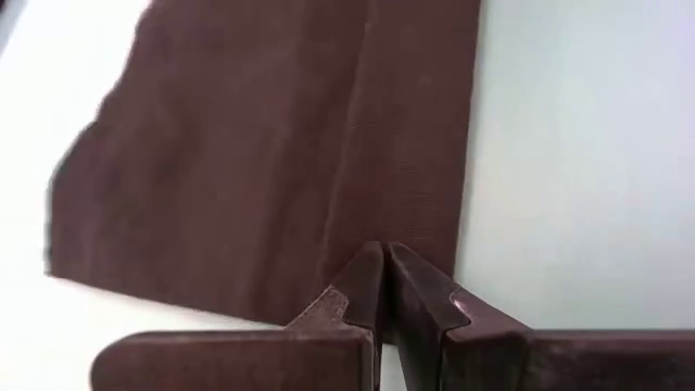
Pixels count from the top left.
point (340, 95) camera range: 136 millimetres
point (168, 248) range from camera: 146 millimetres
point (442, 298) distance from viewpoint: 69 millimetres
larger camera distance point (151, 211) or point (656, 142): point (151, 211)
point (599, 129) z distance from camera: 110 millimetres
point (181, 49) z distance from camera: 170 millimetres
